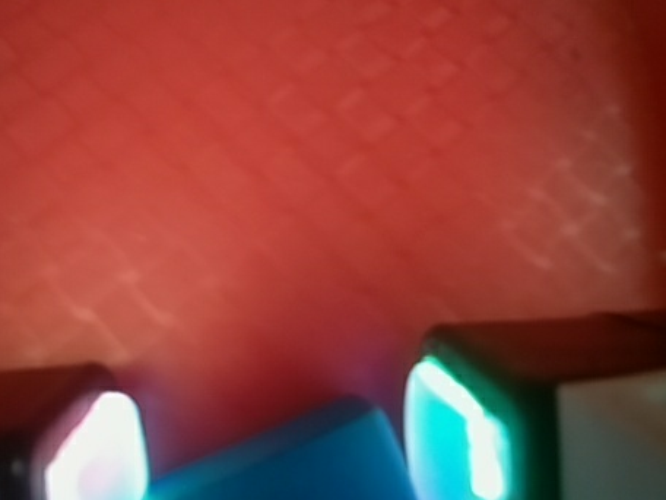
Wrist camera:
* **estimated depth of the surface at (119, 269):** 2.8 inches.
* **the surface at (361, 383)–the surface at (551, 189) distance:** 1.9 inches.
* **estimated depth of the surface at (327, 149):** 3.2 inches.
* **the surface at (361, 383) camera depth:** 3.0 inches.
* **range the surface at (327, 149) to the surface at (119, 269):** 1.5 inches.
* **the surface at (551, 189) depth value:** 3.5 inches.
* **the surface at (341, 228) z-depth:** 3.2 inches.
* **range to the surface at (327, 369):** 3.0 inches.
